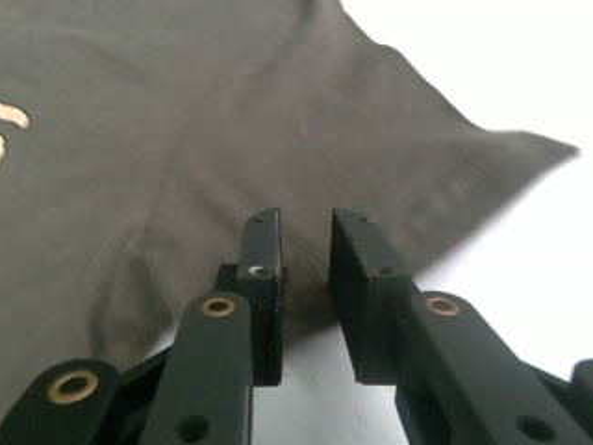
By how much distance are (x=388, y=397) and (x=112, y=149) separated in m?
0.11

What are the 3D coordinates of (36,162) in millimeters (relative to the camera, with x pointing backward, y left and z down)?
(-133, 91, -21)

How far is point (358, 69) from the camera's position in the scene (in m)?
0.16

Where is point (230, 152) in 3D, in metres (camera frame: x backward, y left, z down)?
(-0.125, 0.021, -0.022)

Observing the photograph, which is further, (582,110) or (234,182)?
(582,110)

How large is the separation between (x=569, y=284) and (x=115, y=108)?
0.16m

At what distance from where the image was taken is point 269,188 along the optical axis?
11.5cm

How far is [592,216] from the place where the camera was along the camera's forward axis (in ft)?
0.42

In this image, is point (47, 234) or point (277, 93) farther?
point (277, 93)

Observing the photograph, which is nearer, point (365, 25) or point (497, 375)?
point (497, 375)

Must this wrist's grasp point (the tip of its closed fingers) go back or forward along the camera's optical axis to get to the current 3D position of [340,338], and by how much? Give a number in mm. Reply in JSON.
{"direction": "back", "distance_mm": 24}

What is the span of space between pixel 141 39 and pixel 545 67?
0.540 feet

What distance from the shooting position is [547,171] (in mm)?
123

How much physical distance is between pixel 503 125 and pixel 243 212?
0.10m

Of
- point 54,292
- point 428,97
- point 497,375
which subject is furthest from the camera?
point 428,97

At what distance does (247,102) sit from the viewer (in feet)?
0.47

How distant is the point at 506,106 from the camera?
150 mm

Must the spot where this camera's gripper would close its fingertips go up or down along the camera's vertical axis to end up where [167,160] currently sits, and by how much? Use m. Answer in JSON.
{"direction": "up", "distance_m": 0.026}

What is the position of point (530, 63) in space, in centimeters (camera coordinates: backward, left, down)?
(-16.2, -9.1, -6.2)

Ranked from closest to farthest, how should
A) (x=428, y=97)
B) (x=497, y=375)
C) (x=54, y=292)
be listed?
(x=497, y=375), (x=54, y=292), (x=428, y=97)

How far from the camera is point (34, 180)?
131mm

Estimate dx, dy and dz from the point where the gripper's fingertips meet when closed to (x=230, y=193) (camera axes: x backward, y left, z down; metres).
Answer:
(0.000, 0.020, -0.014)

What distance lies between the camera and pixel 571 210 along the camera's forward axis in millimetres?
128

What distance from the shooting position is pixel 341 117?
0.14 meters

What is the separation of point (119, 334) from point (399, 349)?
6.3 centimetres

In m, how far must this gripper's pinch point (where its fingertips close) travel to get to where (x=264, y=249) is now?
0.03

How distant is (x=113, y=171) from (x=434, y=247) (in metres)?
0.10
